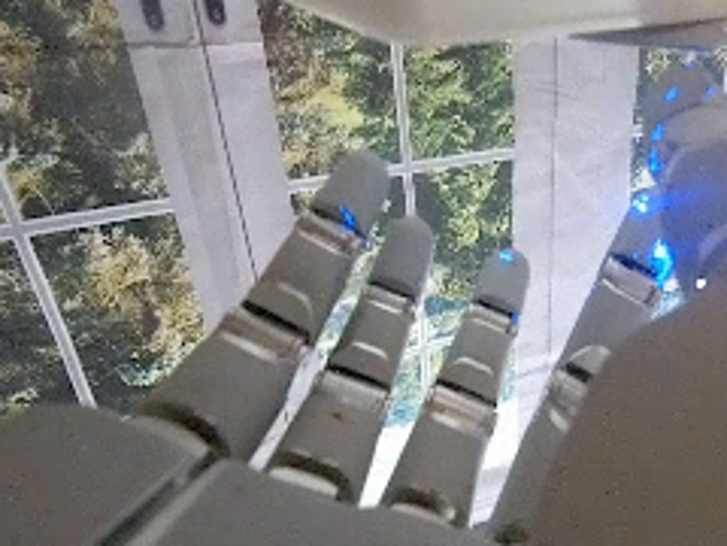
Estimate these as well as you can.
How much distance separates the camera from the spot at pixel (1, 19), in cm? 57.8
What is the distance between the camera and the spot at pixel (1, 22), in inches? 22.8
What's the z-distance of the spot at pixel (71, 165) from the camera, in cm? 62.8
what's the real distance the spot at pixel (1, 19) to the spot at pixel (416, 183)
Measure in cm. 33.9
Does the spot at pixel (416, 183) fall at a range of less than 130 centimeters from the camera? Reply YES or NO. YES
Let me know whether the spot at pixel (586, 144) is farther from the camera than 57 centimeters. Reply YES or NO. YES
